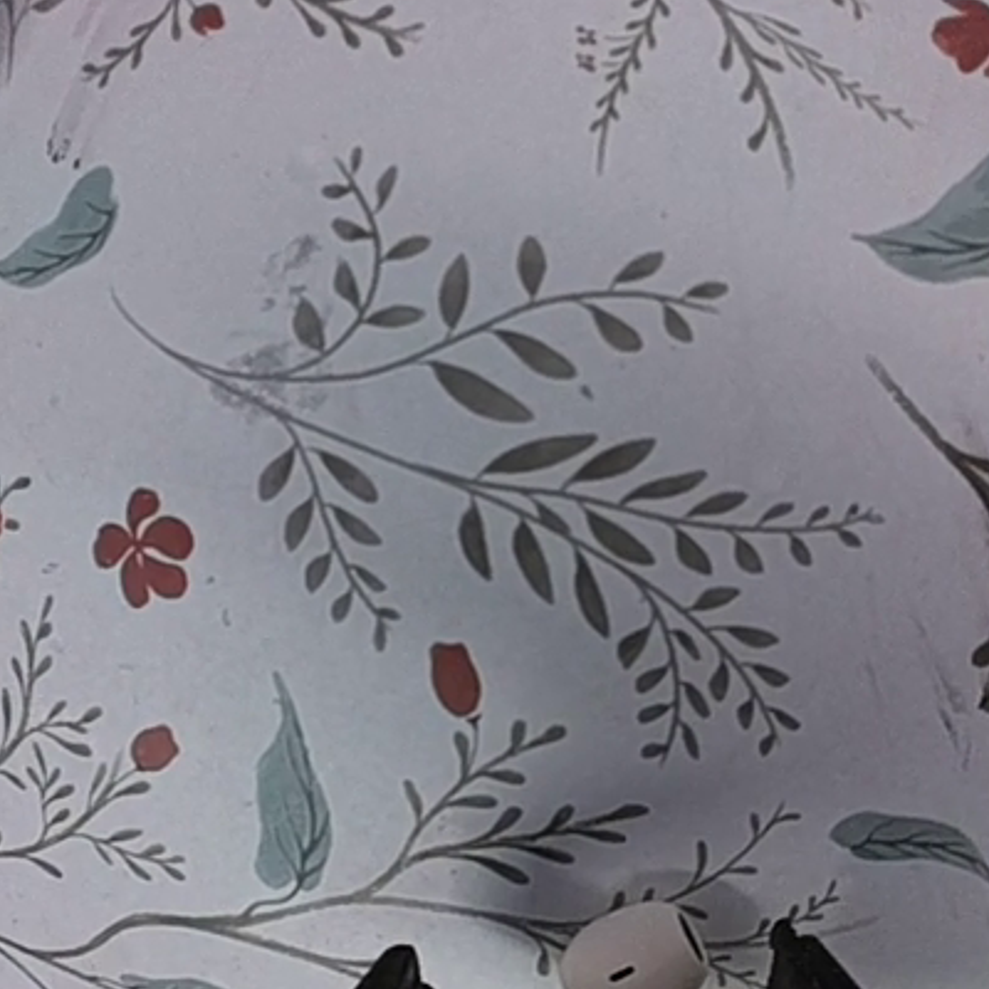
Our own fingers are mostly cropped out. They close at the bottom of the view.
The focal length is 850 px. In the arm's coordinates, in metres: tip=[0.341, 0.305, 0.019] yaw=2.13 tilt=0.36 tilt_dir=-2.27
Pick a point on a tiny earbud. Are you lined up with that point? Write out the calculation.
Tiny earbud: pixel (631, 967)
Spot straight below the gripper: (603, 968)
Gap right in the image ≈ 0.003 m
Gap up in the image ≈ -0.001 m
Image right, in the arm's axes = (cos(yaw), sin(yaw)) = (cos(2.13), sin(2.13)) = (-0.531, 0.848)
Image up, in the arm's axes = (-sin(yaw), cos(yaw)) = (-0.848, -0.531)
Move = gap right × image right + gap up × image up = 0.003 × (-0.531, 0.848) + (-0.001) × (-0.848, -0.531) = (-0.001, 0.003) m
Goal = tip + move = (0.341, 0.305) + (-0.001, 0.003) = (0.340, 0.308) m
Length of the move = √((-0.001)² + 0.003²) = 0.003 m
Lined up (within 0.02 m)? 0.003 < 0.02, so yes
